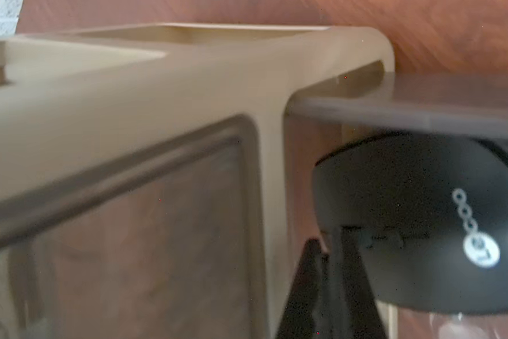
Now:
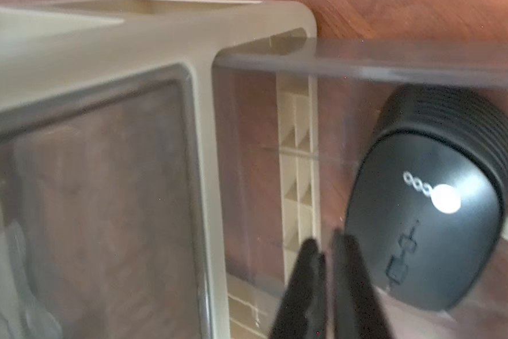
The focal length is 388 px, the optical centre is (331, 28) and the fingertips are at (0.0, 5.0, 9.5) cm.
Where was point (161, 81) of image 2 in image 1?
[219, 140]
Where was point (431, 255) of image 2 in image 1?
out of view
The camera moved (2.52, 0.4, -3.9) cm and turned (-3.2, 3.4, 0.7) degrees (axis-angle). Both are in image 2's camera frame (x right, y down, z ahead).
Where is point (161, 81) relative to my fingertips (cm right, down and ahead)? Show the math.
Match in image 1: (219, 140)
Lens distortion: small
With the camera's turn undone = (219, 140) rotated by (3.2, -3.4, -0.7) degrees = (197, 120)
Parallax in y = 120 − 81 = 39 px
Pixels from centre = 120 − 28 = 92 px
Depth = (focal length × move down − pixels from centre × move ahead) ÷ parallax = (388 × 0.4 − 92 × (-3.9)) ÷ 39 = (155.2 − (-358.8)) ÷ 39 = 514 ÷ 39 = 13.2 cm
Right of the camera = (x − centre x) × depth ÷ focal length = (161 − 331) × 13.2 ÷ 388 = -5.8 cm
Down from the camera = (y − centre y) × depth ÷ focal length = (81 − 28) × 13.2 ÷ 388 = 1.8 cm
From the fingertips = (right, down, depth) − fingertips = (-5.8, 1.8, 13.2) − (0.0, 5.0, 9.5) = (-5.8, -3.2, 3.7) cm
Between the fingers? no
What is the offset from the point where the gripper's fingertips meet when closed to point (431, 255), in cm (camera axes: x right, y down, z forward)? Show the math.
Match in image 1: out of view, so can't triangulate
Depth by eye ≈ 14.5 cm
Right of the camera ≈ 3.7 cm
Down from the camera ≈ 7.9 cm
From the fingertips = (right, down, depth) − fingertips = (3.7, 7.9, 14.5) − (0.0, 5.0, 9.5) = (3.7, 2.9, 5.0) cm
Between the fingers? no
